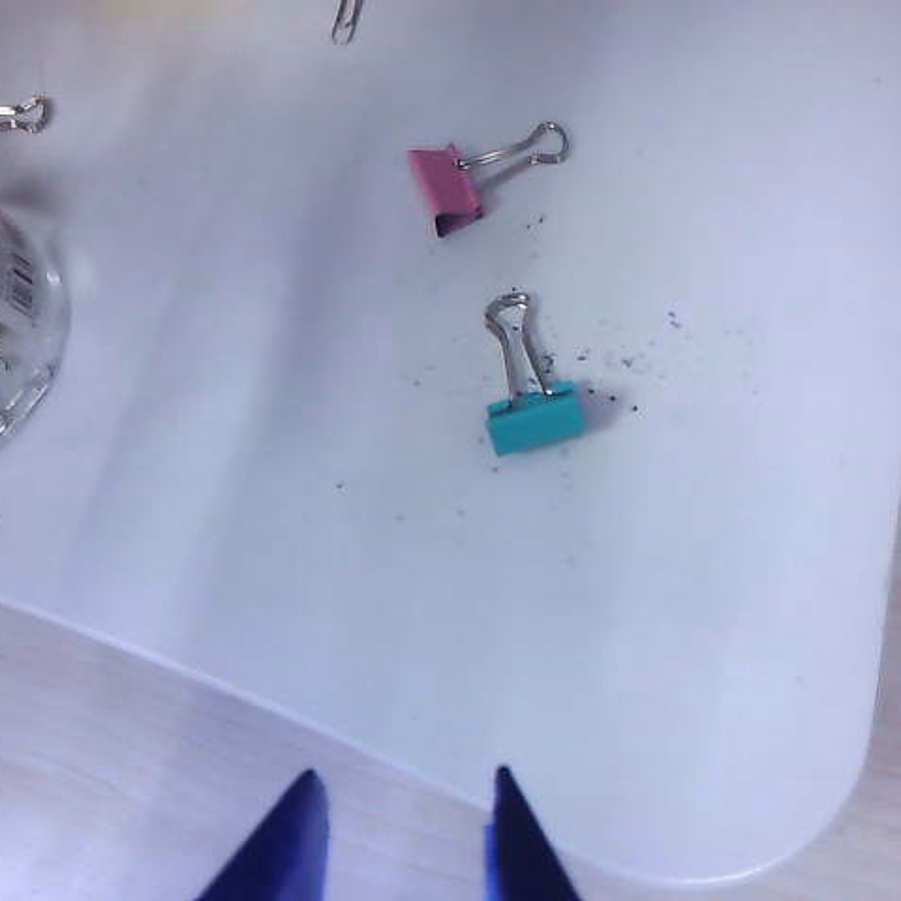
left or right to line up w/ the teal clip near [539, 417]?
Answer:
Right, as far as I can tell.
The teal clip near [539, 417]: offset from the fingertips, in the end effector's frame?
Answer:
It's 0.018 meters right, 0.031 meters down and 0.138 meters forward.
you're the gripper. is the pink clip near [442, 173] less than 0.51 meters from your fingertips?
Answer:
Yes.
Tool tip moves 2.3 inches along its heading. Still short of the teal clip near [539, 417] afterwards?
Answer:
Yes.
